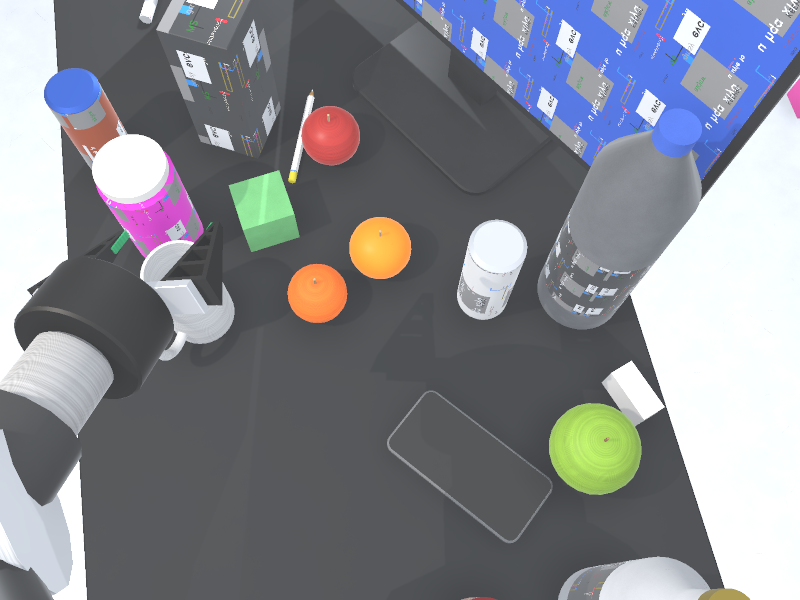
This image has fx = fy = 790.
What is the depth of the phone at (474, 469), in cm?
75.1
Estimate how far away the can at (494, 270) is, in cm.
71.8
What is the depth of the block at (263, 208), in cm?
84.7
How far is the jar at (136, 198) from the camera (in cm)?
70.7
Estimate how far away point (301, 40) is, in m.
0.95
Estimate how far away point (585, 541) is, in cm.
75.1
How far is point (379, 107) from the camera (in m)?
0.91
